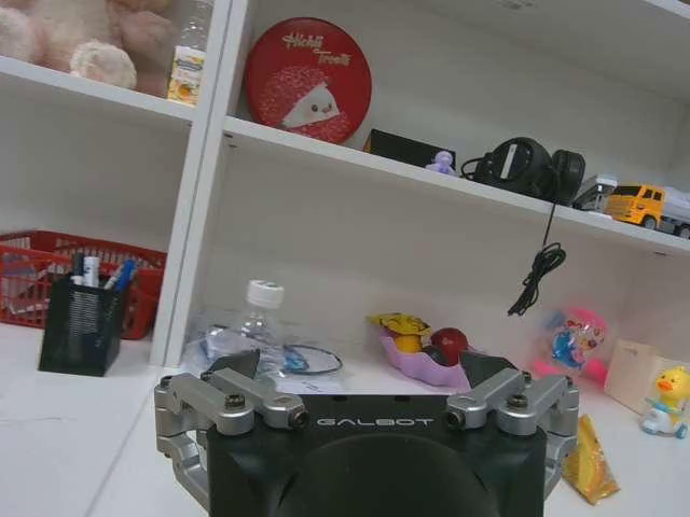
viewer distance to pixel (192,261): 55.9 cm
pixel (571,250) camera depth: 95.8 cm
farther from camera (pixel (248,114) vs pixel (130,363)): pixel (248,114)
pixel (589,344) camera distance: 88.5 cm
